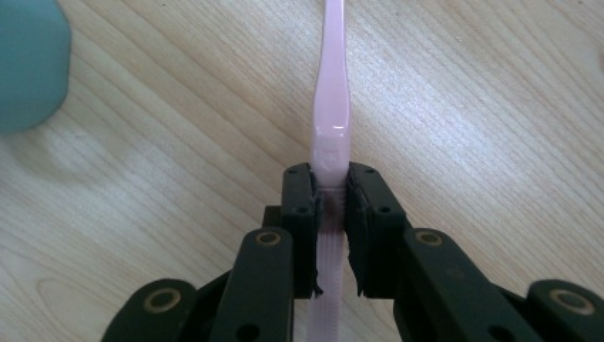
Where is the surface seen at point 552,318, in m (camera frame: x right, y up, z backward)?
(0.042, -0.025, -0.052)

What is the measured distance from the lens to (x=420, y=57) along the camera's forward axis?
12.3 cm

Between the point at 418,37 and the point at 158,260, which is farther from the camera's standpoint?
the point at 158,260

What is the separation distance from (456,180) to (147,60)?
14.0cm

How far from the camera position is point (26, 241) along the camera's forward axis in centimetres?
14.7

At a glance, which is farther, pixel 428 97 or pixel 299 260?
pixel 428 97

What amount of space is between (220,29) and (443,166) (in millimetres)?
108

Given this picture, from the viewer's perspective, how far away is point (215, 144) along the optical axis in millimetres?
134

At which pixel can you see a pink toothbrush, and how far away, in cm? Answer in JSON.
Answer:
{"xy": [331, 93], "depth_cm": 8.7}

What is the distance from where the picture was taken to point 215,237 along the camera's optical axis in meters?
0.14

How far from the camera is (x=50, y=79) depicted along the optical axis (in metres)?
0.12

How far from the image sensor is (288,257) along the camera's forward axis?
6.5cm

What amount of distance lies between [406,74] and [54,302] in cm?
19.6

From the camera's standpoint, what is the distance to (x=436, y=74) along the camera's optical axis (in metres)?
0.12

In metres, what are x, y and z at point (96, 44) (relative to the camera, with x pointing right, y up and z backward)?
(-0.087, 0.053, -0.131)

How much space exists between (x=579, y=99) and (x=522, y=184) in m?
0.04

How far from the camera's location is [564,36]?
0.390 feet

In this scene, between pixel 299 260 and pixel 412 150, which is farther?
pixel 412 150
